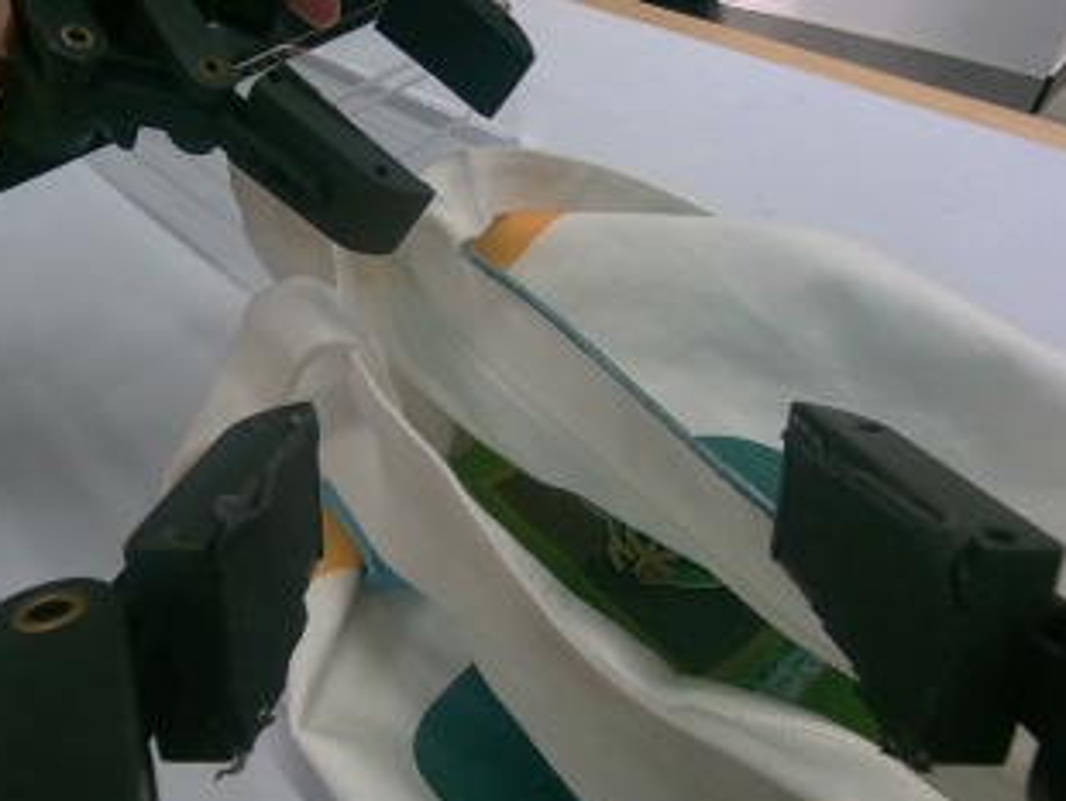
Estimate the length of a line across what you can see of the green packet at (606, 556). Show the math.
Physical size ≈ 12.8 cm
Edge pixels: (465, 450), (811, 710)
Size in the image = √((811 − 465)² + (710 − 450)²) = 433 px
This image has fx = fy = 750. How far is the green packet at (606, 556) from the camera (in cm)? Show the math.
Depth = focal length × physical size ÷ size in the image = 750 × 12.8 ÷ 433 = 22.2 cm
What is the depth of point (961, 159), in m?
0.369
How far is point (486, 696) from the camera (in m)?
0.211
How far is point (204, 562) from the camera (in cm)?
6.7
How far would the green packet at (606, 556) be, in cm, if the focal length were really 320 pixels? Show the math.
Depth = focal length × physical size ÷ size in the image = 320 × 12.8 ÷ 433 = 9.5 cm
